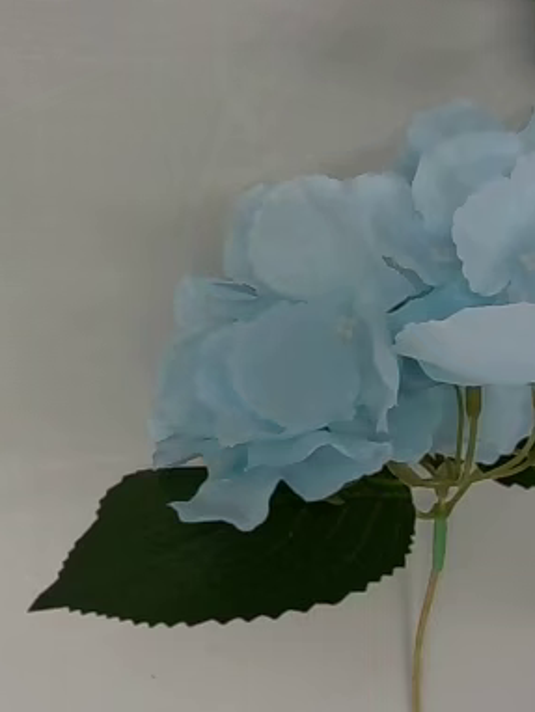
> What is the depth value of the point at (472, 6) (mm)? Tell me briefly.
About 200 mm.
> the point at (10, 565) further from lens than the point at (343, 222)
Yes.
> Please compare the point at (71, 49) and the point at (114, 459) and say which is nearer to the camera. Tell me briefly.
Closer: the point at (71, 49)
> Depth of the point at (129, 49) from the viewer (mm)? Tell me briefly.
About 194 mm.
> What distance separates the point at (246, 287) from the camera (mm)? Tell me briefly.
Looks like 208 mm.
> how far away is the point at (10, 565) from the point at (472, 6)
Give it in mm. Tell me briefly.
Somewhere around 231 mm.
> The point at (246, 287) to the point at (129, 49), how far (mm)? Tell me briefly.
~69 mm
